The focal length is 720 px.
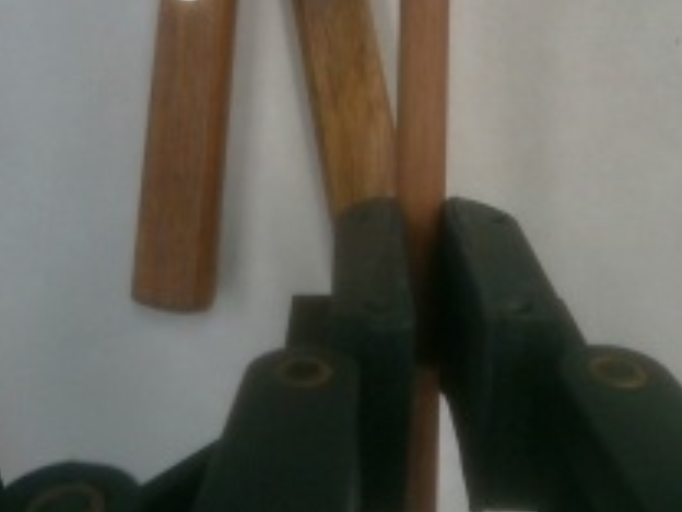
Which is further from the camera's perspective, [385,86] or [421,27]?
[385,86]

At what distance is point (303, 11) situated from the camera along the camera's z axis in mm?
132

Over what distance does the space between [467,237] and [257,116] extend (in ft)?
0.238

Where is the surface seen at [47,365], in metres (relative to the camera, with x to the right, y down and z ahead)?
(-0.060, 0.022, 0.148)

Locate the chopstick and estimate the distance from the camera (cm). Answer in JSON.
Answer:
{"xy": [421, 11], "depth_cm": 8.5}

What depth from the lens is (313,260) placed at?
0.148m

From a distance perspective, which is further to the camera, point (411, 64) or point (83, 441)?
point (83, 441)

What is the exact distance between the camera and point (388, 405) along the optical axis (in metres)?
0.069

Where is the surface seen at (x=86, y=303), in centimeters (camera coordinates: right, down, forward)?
(-5.2, 0.9, 14.7)

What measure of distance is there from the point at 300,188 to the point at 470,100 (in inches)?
1.57

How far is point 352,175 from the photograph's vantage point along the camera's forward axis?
0.445 feet

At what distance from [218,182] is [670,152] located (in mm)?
95

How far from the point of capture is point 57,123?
0.143 meters

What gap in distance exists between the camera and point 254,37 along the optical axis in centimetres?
14.2

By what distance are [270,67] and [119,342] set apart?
64 millimetres

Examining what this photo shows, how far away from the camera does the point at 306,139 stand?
0.476ft

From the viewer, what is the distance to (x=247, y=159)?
145 mm
